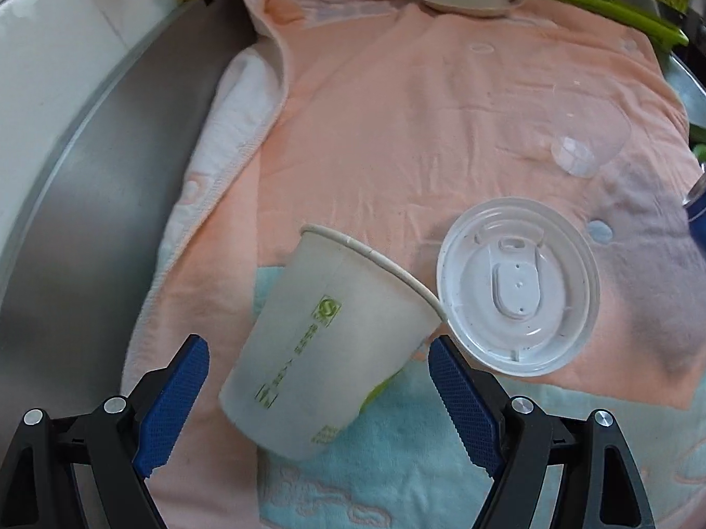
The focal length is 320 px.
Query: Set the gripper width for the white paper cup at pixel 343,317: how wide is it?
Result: 5.5 cm
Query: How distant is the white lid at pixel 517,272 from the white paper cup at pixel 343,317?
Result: 10.7 cm
